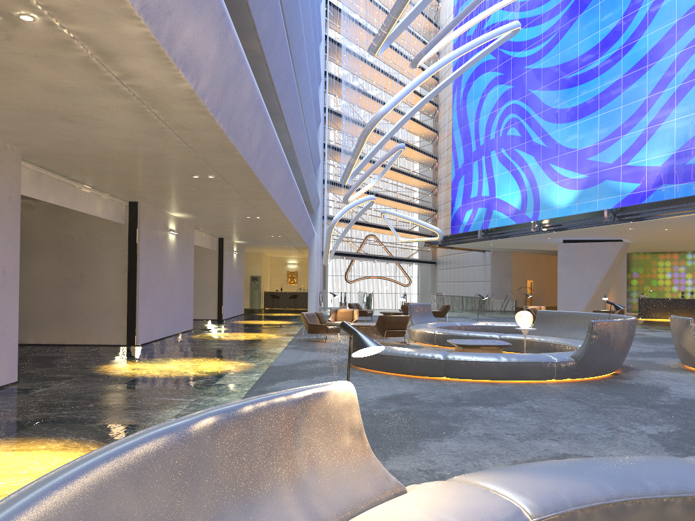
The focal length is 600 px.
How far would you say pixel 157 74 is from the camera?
5.65 meters

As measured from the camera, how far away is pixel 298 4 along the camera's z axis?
16.5 m

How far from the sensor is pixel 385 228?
50675 millimetres

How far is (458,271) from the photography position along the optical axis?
2065 inches

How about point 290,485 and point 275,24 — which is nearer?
point 290,485

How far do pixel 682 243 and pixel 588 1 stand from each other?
13.2m

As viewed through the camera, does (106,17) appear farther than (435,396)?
No

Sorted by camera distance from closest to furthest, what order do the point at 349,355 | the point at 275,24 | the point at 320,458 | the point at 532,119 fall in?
the point at 320,458
the point at 349,355
the point at 275,24
the point at 532,119

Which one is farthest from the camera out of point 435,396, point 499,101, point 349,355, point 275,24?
point 499,101

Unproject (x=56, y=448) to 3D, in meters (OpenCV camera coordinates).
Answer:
(-2.61, 1.51, 5.40)

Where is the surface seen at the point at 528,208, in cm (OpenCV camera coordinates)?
(966, -387, 3214)

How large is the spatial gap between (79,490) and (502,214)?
113 feet

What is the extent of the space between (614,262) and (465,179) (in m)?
11.3

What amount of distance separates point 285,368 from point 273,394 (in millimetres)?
8056

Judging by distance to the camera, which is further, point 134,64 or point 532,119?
point 532,119

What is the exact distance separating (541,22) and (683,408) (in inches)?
1131

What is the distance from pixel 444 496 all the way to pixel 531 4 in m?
34.4

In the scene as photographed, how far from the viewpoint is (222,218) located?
17804 millimetres

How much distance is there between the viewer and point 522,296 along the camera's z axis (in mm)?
46261

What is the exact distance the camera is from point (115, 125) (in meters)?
7.48

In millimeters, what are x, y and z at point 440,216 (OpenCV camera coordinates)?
(8986, -6194, 57919)

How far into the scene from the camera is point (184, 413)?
693 cm

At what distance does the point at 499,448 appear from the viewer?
219 inches
